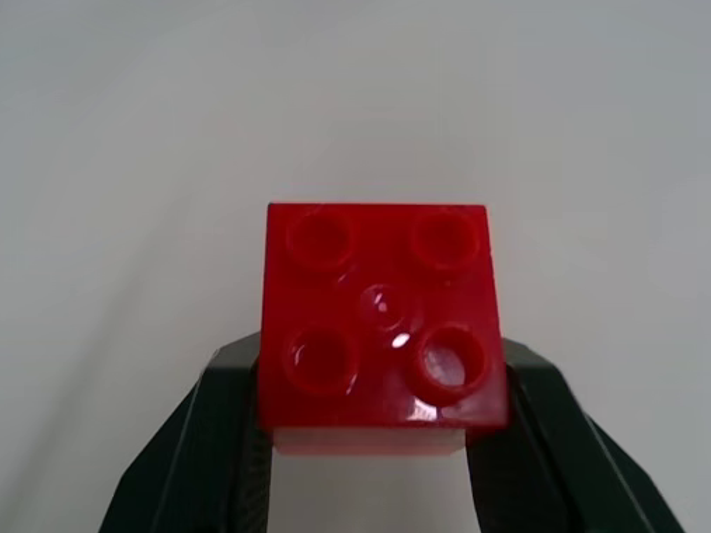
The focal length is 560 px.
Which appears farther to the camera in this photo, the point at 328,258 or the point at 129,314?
the point at 129,314

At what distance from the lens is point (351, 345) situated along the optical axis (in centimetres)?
7.0

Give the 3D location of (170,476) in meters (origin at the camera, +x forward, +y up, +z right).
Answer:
(0.059, -0.023, -0.020)

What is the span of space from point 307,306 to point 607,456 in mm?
40

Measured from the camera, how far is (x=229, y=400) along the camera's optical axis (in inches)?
2.61

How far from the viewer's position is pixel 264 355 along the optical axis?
0.072 m

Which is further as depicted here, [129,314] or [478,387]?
[129,314]

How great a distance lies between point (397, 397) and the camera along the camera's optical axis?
0.229ft

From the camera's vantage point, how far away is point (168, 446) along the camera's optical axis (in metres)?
0.062

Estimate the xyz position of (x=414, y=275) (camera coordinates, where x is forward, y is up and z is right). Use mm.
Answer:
(77, -1, 8)

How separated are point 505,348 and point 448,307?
0.51 inches

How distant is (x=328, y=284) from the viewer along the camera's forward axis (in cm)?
7.6

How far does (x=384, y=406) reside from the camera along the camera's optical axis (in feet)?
0.228

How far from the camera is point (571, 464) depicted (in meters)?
0.060

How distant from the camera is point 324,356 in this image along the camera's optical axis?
7.1cm

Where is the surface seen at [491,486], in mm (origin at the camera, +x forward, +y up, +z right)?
(77, -31, 19)

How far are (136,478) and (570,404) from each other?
0.052 metres
